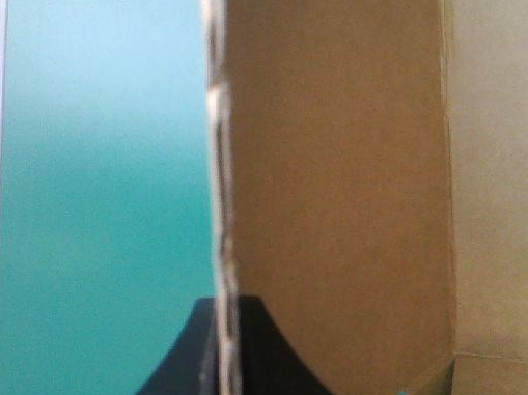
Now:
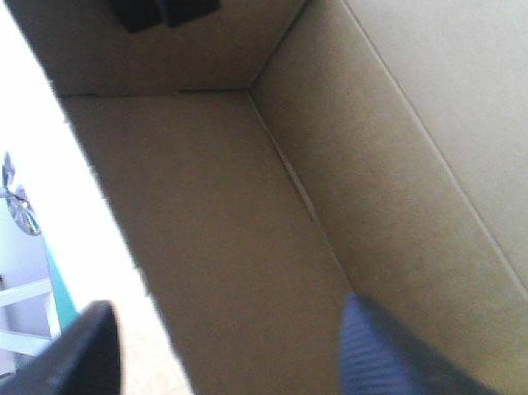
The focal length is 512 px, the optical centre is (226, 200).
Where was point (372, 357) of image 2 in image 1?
on the gripper
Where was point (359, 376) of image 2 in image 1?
on the gripper
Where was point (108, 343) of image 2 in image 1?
on the gripper
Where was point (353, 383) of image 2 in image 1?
on the gripper
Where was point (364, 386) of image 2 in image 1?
on the gripper
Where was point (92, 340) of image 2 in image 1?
on the gripper
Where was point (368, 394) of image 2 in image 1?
on the gripper
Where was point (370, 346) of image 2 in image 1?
on the gripper
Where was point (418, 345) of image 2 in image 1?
on the gripper
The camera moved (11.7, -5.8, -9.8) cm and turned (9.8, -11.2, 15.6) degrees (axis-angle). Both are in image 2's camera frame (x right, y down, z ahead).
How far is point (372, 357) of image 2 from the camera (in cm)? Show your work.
In image 1: it moves with the camera, so can't triangulate
Estimated depth ~ 9.5 cm
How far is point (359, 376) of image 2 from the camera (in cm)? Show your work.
In image 1: it moves with the camera, so can't triangulate
Estimated depth ~ 10.3 cm
